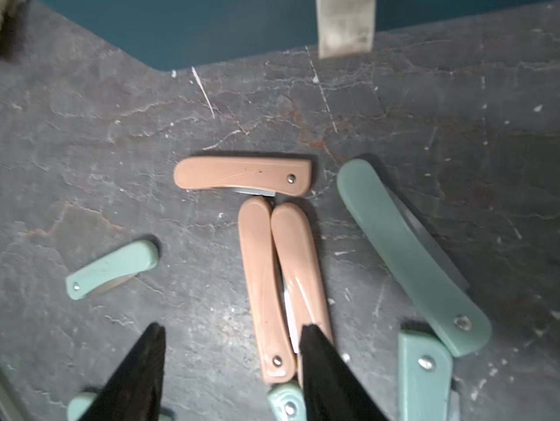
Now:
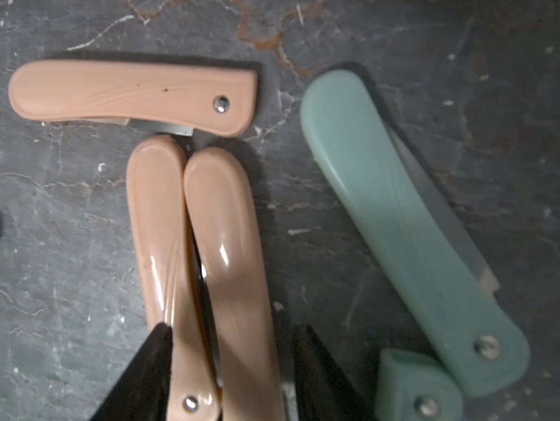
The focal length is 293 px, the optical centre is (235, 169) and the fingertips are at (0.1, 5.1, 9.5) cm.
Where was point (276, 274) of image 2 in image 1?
[328, 280]
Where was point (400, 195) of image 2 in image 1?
[399, 229]
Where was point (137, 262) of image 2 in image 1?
[243, 272]
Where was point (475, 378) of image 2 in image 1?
[456, 343]
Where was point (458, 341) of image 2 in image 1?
[443, 320]
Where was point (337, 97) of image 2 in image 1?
[357, 173]
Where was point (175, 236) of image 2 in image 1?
[266, 254]
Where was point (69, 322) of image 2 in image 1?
[199, 311]
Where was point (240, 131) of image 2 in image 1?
[302, 193]
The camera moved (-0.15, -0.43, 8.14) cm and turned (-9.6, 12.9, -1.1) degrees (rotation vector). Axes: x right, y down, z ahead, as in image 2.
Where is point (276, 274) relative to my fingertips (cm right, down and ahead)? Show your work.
In image 1: (328, 280)
Lens distortion: small, but non-square pixels can throw off triangulation
Depth ≈ 10.5 cm
Right of the camera ≈ 1.5 cm
Down from the camera ≈ 3.5 cm
From the fingertips = (right, down, depth) - fingertips = (1.5, 3.5, 10.5) - (0.1, 5.1, 9.5) = (1.4, -1.6, 1.0) cm
Between the fingers? no
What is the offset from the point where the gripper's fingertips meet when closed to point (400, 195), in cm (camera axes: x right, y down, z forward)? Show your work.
In image 1: (399, 229)
Lens distortion: small
Corrected for the turn = (399, 229) rotated by (9.6, -12.9, 1.1) degrees = (318, 178)
Parallax in x = 318 - 400 = -82 px
Pixels from centre = 318 - 235 = 83 px
Depth = (focal length · move right - pixels from centre · move ahead) / parallax = (293 · (-0.15) - 83 · 8.14) / (-82) = (-43.95 - 675.62) / (-82) = -719.57 / (-82) = 8.8 cm
Right of the camera = (x - centre x) · depth / focal length = (400 - 235) · 8.8 / 293 = 5.0 cm
Down from the camera = (y - centre y) · depth / focal length = (195 - 169) · 8.8 / 293 = 0.8 cm
From the fingertips = (right, down, depth) - fingertips = (5.0, 0.8, 8.8) - (0.1, 5.1, 9.5) = (4.9, -4.3, -0.7) cm
Between the fingers? no
